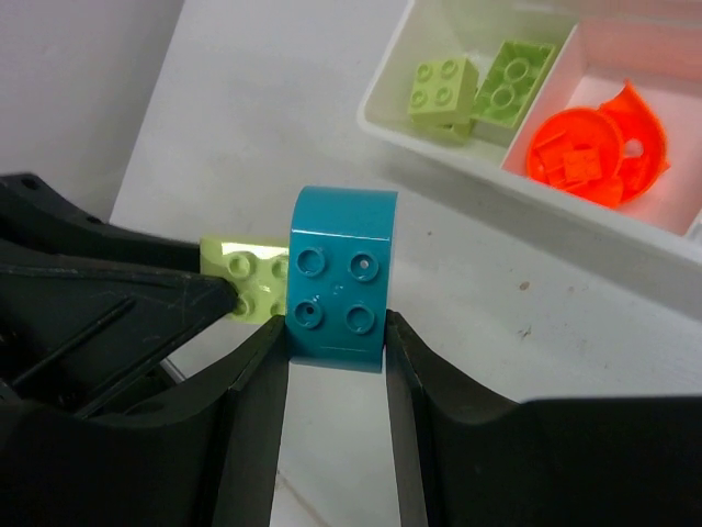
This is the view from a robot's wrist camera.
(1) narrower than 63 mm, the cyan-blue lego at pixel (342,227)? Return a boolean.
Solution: True
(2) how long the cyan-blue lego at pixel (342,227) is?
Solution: Around 57 mm long.
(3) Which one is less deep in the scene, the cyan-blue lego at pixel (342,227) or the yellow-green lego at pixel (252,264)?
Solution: It's the cyan-blue lego.
